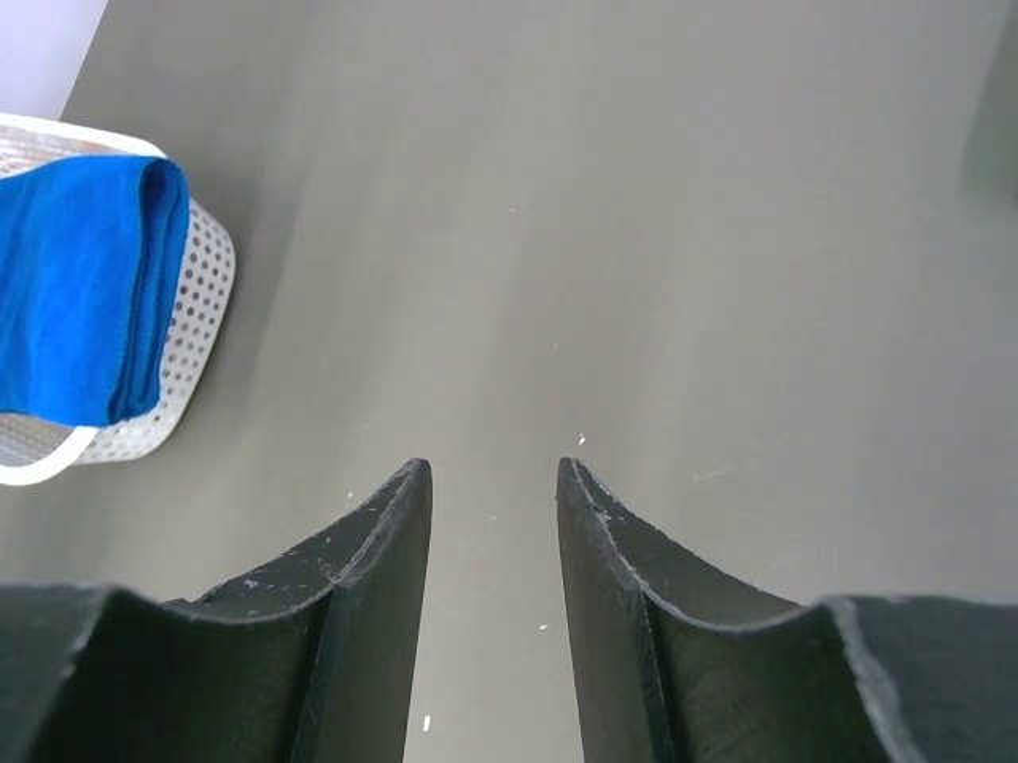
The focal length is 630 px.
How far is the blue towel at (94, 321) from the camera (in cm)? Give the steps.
True size ≈ 17.5 cm
Endpoints: (94, 156), (94, 425)
Apparent size = 425 - 156 = 269 px
Depth = focal length · true size / apparent size = 630 · 17.5 / 269 = 41.0 cm
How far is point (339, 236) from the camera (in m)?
0.456
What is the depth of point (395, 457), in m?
0.400
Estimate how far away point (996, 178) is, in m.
0.318
